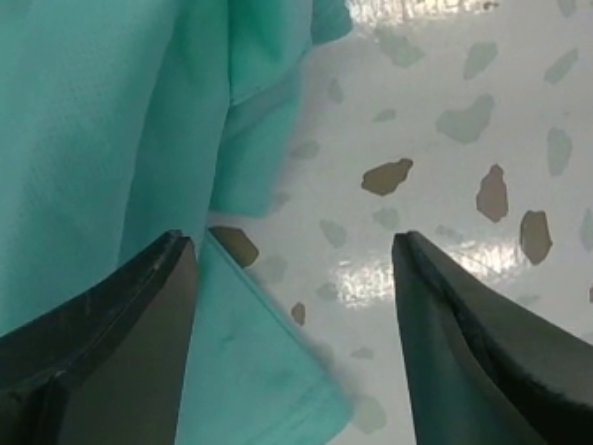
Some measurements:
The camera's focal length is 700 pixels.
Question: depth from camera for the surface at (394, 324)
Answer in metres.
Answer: 0.262 m

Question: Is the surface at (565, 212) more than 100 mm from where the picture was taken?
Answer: Yes

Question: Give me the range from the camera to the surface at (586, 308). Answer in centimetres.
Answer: 26.6 cm

